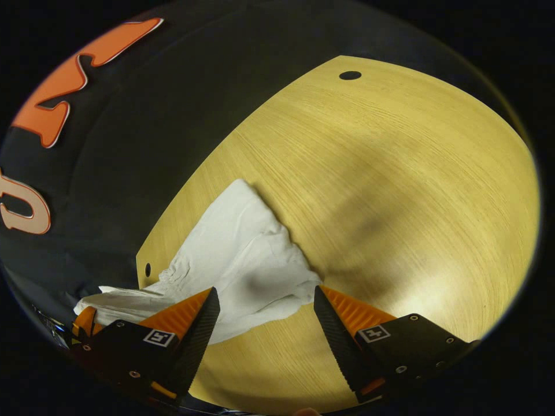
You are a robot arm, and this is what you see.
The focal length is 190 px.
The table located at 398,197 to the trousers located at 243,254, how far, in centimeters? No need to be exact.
20 cm
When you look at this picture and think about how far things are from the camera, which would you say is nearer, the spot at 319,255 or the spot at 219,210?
the spot at 319,255
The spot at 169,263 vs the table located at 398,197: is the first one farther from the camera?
yes
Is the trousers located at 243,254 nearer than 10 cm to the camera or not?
no
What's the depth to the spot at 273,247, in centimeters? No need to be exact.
20 cm
